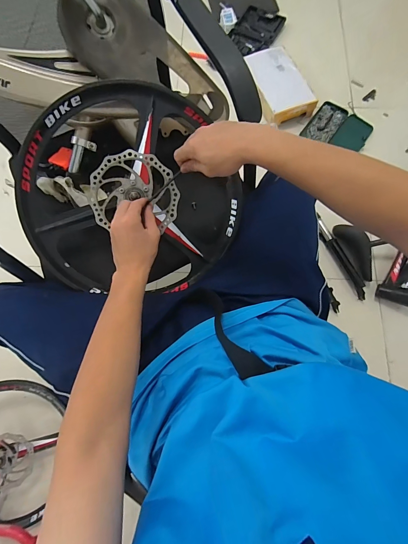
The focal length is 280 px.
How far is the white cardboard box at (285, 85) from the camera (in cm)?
120.9
